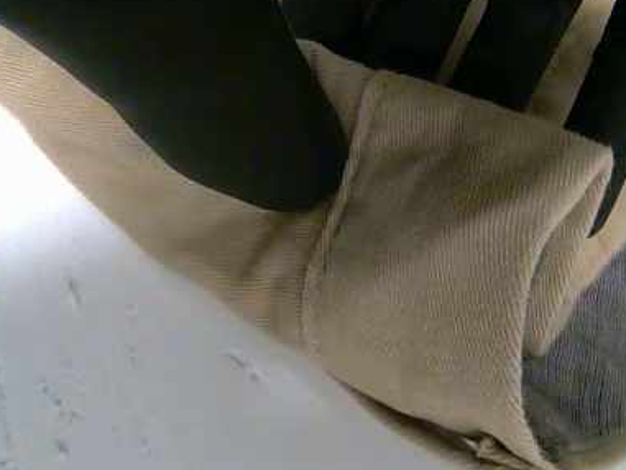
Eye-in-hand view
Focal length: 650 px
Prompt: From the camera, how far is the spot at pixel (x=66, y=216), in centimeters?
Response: approx. 11.9 cm

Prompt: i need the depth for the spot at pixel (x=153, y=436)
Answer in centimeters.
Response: approx. 11.3 cm

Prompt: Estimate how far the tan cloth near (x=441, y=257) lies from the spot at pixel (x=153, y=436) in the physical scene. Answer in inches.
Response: approx. 2.3 in

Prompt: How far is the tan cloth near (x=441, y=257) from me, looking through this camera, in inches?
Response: approx. 4.2 in

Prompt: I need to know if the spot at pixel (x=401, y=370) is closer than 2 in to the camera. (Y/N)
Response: N

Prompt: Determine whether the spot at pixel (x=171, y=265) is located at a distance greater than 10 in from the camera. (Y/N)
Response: N

